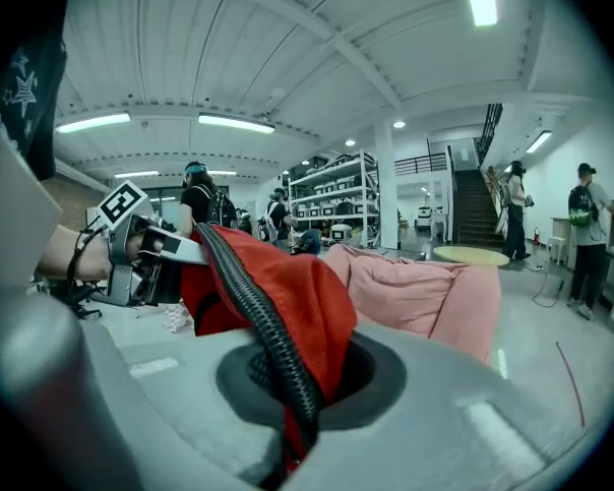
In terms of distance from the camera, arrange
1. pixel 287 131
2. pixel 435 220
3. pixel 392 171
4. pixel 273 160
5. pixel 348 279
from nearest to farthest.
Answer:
pixel 348 279, pixel 392 171, pixel 287 131, pixel 435 220, pixel 273 160

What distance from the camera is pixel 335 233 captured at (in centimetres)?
257.6

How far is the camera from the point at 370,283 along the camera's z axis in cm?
52.6

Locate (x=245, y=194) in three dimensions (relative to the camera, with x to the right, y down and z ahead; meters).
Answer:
(-2.509, -2.055, 5.835)

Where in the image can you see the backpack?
[280, 271]

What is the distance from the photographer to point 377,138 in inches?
87.14

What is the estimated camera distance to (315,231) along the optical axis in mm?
2641

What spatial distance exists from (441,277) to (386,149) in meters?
2.663

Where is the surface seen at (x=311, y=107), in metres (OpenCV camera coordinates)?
(0.065, -2.399, 2.109)

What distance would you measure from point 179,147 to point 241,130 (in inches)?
68.03

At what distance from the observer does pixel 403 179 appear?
20.729 ft

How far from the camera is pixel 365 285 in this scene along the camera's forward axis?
539 millimetres

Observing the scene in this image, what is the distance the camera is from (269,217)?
2.242m

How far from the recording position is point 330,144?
301.1cm

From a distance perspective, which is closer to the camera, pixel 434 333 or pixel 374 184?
pixel 434 333

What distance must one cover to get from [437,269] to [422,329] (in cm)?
18.7

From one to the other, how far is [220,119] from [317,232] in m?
2.362

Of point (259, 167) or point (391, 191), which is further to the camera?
point (259, 167)
